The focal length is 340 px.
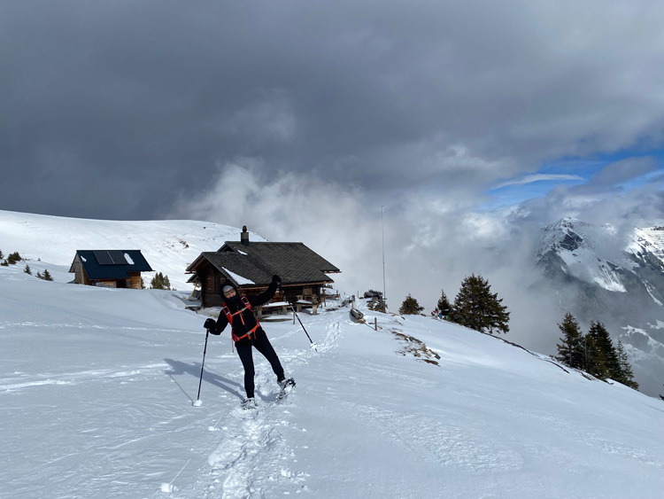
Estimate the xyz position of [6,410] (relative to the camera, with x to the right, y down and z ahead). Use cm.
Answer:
(-420, 208, 434)

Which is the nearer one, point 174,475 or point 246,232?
point 174,475

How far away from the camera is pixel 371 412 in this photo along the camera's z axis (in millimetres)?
5586

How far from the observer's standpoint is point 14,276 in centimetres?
2341

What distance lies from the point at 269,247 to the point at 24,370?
81.1 ft

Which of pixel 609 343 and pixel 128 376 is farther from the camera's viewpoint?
pixel 609 343

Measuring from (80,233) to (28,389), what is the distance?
91.0 m

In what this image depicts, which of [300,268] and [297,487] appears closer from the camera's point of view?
[297,487]

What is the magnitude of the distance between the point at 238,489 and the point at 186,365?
215 inches

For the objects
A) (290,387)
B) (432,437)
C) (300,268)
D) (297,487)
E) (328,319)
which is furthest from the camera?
(300,268)

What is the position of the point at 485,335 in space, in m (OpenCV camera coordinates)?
(12.20, 6.82, 26.70)

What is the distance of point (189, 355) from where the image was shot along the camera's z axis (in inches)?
365

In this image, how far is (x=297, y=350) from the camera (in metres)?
12.7

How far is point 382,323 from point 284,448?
18.7 meters

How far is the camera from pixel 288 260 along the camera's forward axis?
29.5 meters

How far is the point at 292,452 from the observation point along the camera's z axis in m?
4.02

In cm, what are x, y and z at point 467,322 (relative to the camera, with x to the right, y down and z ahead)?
(1899, 1021, 4731)

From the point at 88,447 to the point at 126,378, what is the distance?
2.91 metres

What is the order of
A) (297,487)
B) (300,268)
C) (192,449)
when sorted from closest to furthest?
(297,487) → (192,449) → (300,268)

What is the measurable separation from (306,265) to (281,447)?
2541 centimetres

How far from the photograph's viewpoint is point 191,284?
60.7 meters

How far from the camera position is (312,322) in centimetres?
2198

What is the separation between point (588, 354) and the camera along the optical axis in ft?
140
